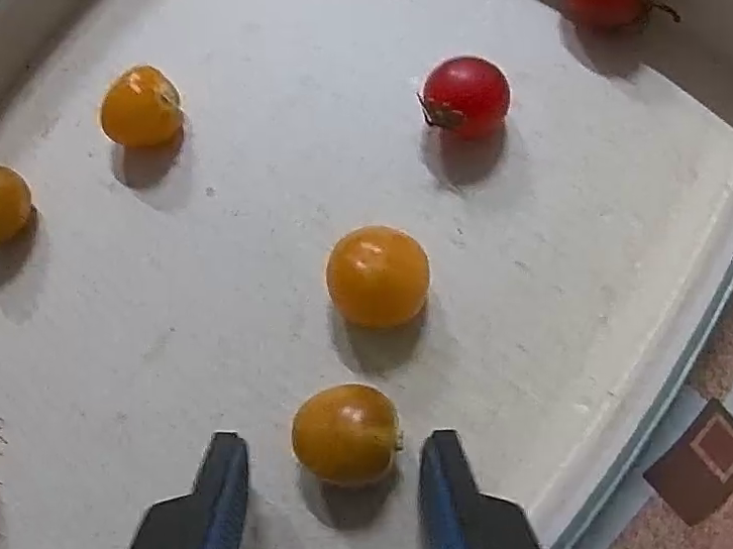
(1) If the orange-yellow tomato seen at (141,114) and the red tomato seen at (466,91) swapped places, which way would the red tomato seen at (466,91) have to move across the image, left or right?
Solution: left
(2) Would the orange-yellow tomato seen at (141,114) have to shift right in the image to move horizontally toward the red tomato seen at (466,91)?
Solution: yes
